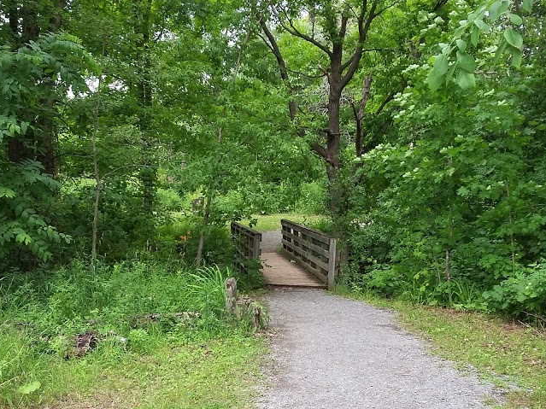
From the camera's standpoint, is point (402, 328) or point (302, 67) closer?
point (402, 328)

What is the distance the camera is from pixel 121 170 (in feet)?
28.6

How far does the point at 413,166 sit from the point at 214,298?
14.2 feet

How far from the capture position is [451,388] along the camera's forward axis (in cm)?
461

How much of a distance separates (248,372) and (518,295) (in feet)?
11.7

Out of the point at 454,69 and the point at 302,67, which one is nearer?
the point at 454,69

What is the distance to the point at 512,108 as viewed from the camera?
311 inches

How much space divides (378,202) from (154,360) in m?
6.85

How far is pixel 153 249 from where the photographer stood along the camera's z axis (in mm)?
10628

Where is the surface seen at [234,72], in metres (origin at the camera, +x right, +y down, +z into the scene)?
(-0.65, -2.32, 9.90)

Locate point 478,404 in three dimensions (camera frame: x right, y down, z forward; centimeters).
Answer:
(171, 167, 422)

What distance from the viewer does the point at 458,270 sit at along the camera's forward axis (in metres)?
8.56

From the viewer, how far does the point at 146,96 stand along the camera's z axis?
11241 mm

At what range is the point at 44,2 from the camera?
800 centimetres

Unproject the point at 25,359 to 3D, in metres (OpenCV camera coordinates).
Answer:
(-2.17, 1.37, 4.90)

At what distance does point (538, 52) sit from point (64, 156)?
813 cm

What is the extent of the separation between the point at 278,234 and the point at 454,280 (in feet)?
41.7

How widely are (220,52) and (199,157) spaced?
1.82 metres

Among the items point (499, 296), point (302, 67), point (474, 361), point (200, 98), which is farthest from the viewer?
point (302, 67)

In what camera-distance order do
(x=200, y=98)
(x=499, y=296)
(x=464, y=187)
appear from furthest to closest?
(x=200, y=98) → (x=464, y=187) → (x=499, y=296)

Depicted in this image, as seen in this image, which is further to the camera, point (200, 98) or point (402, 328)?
point (200, 98)

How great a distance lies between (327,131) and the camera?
1263 centimetres

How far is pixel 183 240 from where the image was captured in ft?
38.0
